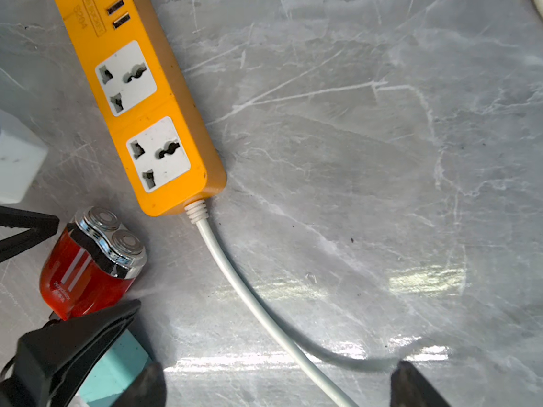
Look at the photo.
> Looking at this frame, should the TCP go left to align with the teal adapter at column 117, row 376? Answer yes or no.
yes
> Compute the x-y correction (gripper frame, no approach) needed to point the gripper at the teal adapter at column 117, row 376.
Left by 0.104 metres; down by 0.098 metres.
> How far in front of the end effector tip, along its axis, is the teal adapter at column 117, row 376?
Roughly 0.071 metres.
